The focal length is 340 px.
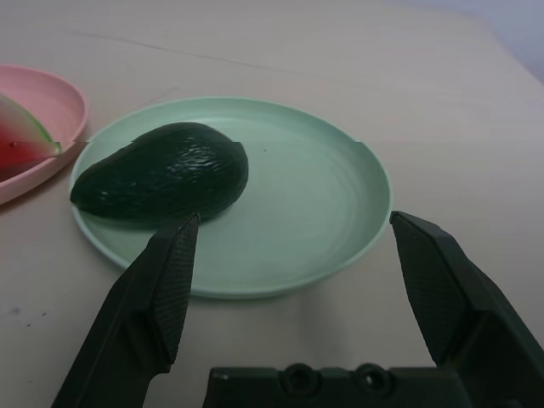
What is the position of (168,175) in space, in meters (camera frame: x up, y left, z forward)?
(0.016, 0.055, 0.187)

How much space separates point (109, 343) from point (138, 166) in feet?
0.431

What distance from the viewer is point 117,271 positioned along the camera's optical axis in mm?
187

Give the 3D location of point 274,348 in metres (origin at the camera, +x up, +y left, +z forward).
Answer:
(-0.071, -0.004, 0.164)

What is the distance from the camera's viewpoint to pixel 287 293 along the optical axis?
0.186m

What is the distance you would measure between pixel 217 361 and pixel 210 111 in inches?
7.76

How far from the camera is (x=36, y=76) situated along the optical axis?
28.2 centimetres

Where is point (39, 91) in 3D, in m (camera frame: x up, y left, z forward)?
(0.095, 0.194, 0.281)

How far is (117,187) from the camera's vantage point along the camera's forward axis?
0.599 ft

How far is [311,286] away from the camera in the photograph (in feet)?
0.626

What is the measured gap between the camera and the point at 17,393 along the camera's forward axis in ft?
0.464

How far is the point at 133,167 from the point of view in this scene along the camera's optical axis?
185 millimetres

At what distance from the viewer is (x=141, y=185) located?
0.184m

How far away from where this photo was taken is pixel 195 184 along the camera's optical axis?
0.191 metres
